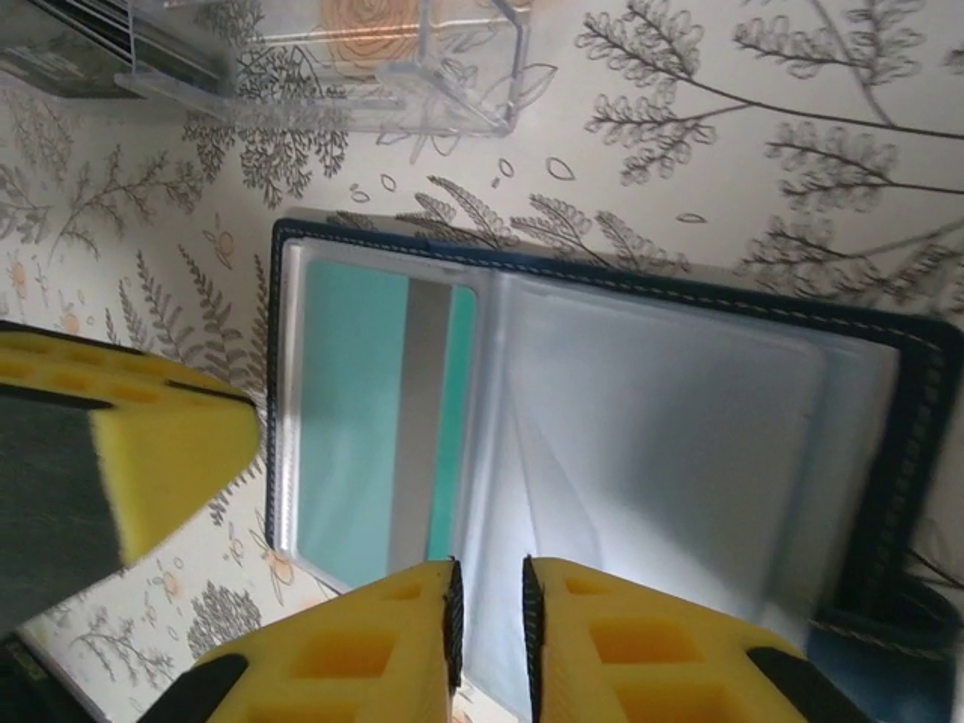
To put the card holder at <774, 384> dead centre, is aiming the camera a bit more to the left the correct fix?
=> no
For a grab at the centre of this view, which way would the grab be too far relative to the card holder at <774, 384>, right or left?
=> left
